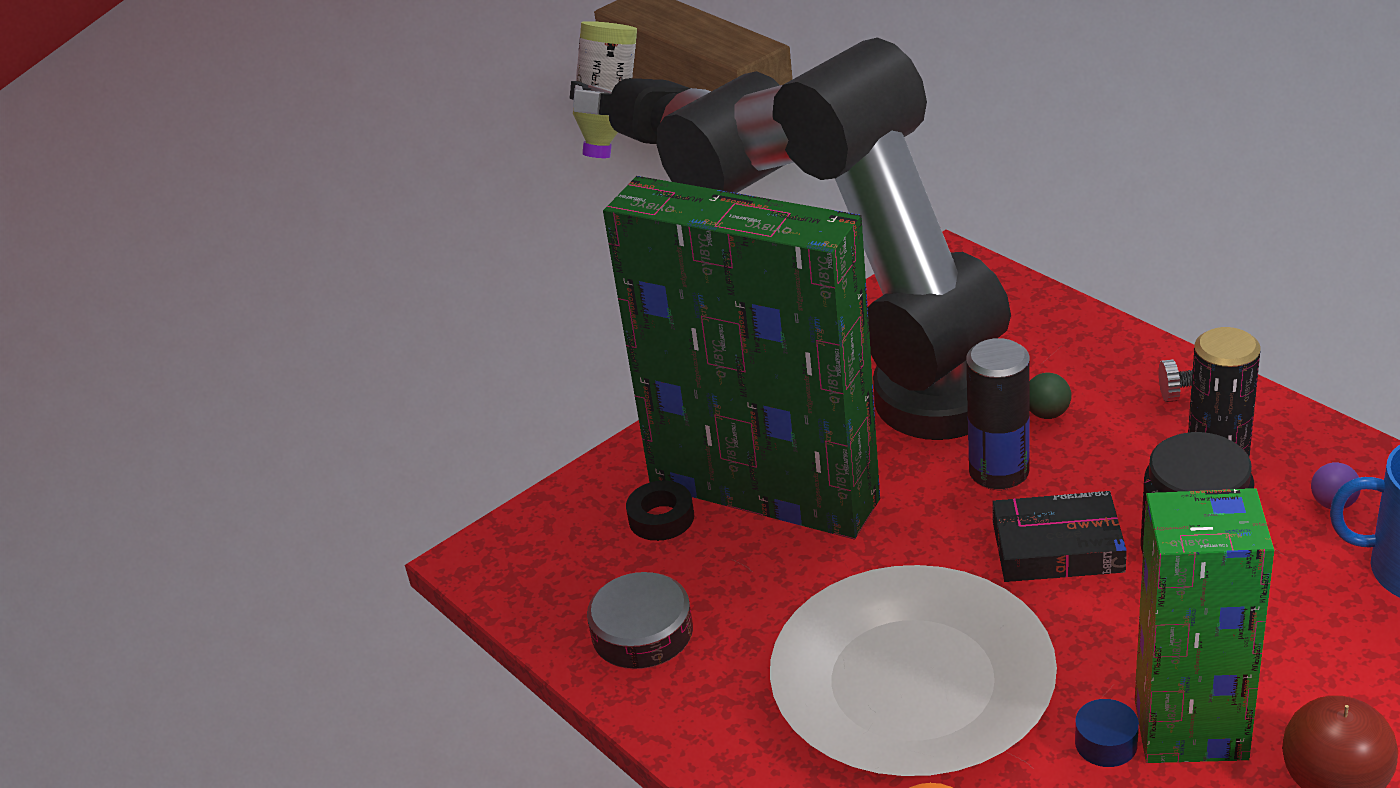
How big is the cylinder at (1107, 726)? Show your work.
Actual size ~ 5.0 cm
Edges: (1107, 699), (1107, 766)
Apparent size = 766 - 699 = 67 px
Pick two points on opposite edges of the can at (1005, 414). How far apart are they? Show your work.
Actual size ~ 5.1 cm
Edges: (968, 414), (1028, 414)
Apparent size = 1028 - 968 = 60 px
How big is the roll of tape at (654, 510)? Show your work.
Actual size ~ 5.8 cm
Edges: (628, 515), (692, 505)
Apparent size = sqrt((692 - 628)**2 + (515 - 505)**2) = 65 px
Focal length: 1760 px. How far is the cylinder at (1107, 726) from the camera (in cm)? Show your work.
Depth = focal length * actual size / apparent size = 1760 * 5.0 / 67 = 131.3 cm
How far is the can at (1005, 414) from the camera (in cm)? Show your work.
Depth = focal length * actual size / apparent size = 1760 * 5.1 / 60 = 149.6 cm
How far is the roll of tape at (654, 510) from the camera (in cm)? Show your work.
Depth = focal length * actual size / apparent size = 1760 * 5.8 / 65 = 157.0 cm
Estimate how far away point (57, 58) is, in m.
4.081
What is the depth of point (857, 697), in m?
1.378
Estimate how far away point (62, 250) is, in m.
3.383
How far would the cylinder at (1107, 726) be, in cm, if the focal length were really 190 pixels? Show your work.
Depth = focal length * actual size / apparent size = 190 * 5.0 / 67 = 14.2 cm
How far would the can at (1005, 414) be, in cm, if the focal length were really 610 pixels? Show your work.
Depth = focal length * actual size / apparent size = 610 * 5.1 / 60 = 51.9 cm
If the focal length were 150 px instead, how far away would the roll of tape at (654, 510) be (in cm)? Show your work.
Depth = focal length * actual size / apparent size = 150 * 5.8 / 65 = 13.4 cm
